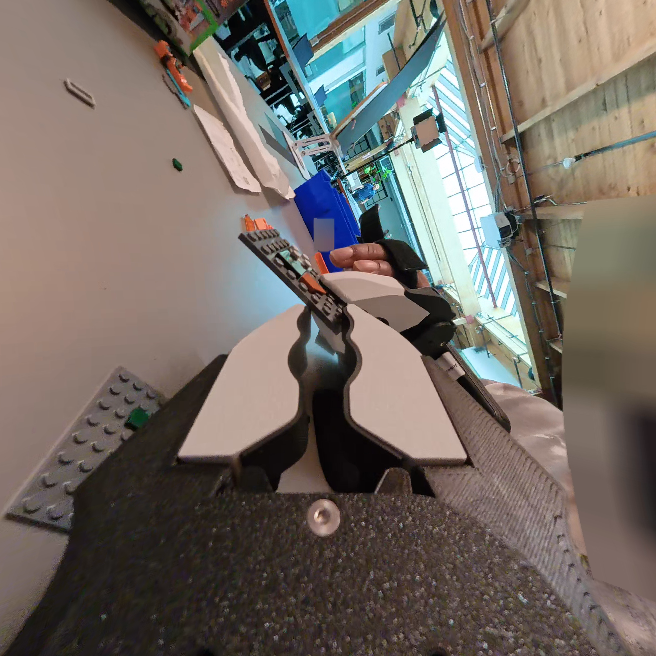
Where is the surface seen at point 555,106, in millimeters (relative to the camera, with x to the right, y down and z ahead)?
(2502, -2434, 3028)

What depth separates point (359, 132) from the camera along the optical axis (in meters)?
1.09

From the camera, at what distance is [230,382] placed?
0.08 m

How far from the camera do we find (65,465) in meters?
0.11

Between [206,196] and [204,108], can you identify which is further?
[204,108]

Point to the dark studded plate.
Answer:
(284, 266)

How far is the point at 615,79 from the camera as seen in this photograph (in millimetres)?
2625

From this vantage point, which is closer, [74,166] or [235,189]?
[74,166]

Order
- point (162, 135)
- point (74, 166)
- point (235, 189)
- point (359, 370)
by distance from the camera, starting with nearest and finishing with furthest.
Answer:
point (359, 370)
point (74, 166)
point (162, 135)
point (235, 189)

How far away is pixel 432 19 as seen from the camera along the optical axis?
4484mm

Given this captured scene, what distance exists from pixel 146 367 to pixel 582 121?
15.839 feet

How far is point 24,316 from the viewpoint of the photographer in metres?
0.11

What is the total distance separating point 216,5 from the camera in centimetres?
33.1

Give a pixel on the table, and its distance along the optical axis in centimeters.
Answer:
(89, 230), 15.3 centimeters

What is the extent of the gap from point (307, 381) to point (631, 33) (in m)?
4.20

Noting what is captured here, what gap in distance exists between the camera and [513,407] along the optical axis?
376 millimetres

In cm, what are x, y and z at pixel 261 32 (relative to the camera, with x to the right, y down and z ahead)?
(-67.3, -300.8, 280.0)

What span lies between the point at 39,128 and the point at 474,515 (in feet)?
0.83

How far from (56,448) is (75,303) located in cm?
6.6
